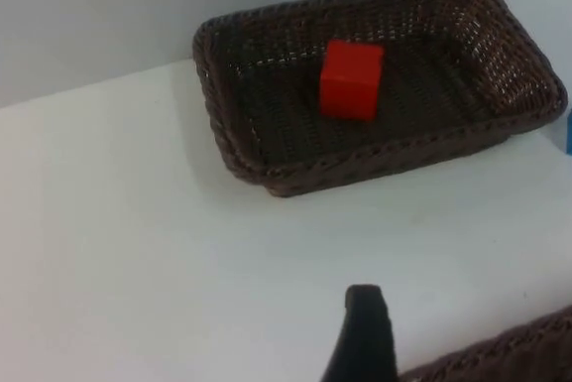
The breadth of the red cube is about 0.050 m.
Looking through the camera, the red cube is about 0.520 m away.
